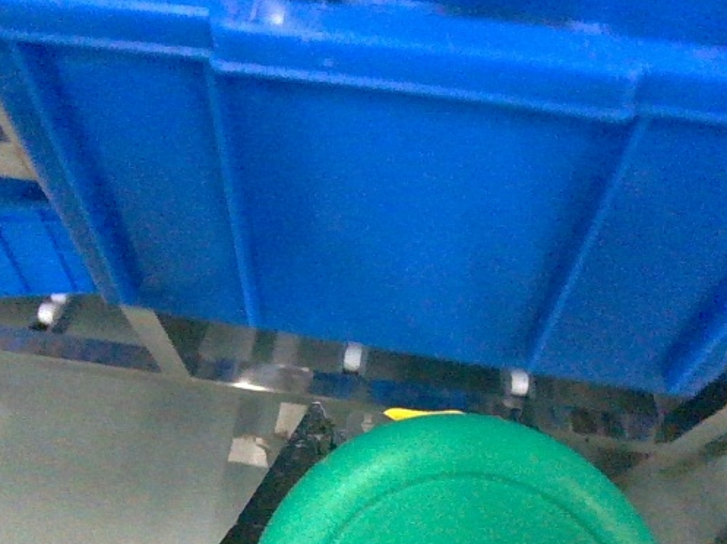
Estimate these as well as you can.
How far does the surface at (x=163, y=364) sit from the large blue tub at (x=379, y=209)?
Options: 61.4cm | 101.4cm
61.4cm
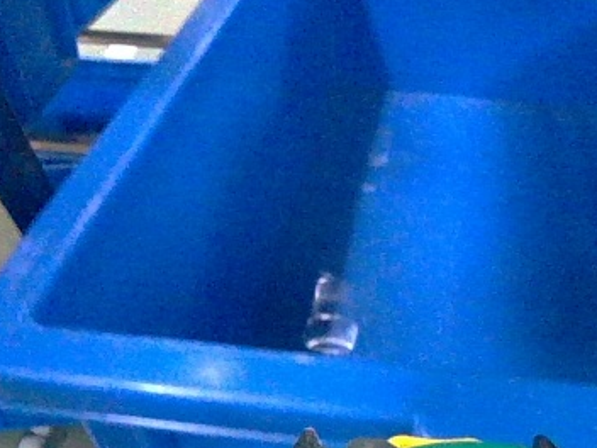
How far does the surface at (x=589, y=179) sit from the surface at (x=557, y=275)?
Options: 22.1cm | 40.6cm | 12.0cm
12.0cm
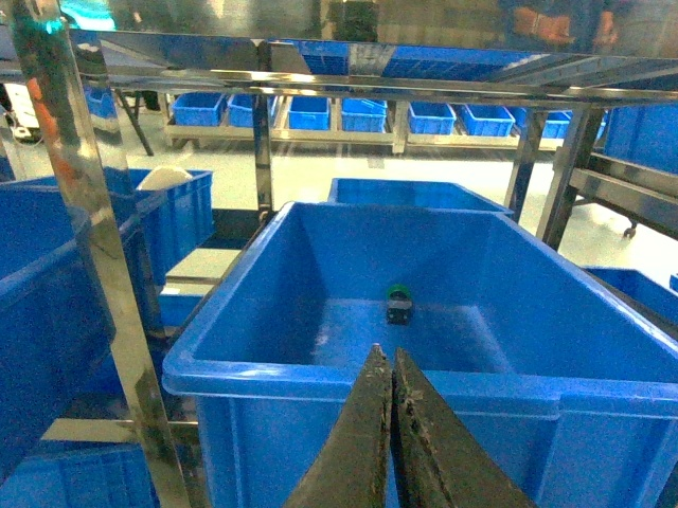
How far does the green button at (x=398, y=298) sit from the surface at (x=34, y=79)?
Options: 53.9cm | 38.1cm
53.9cm
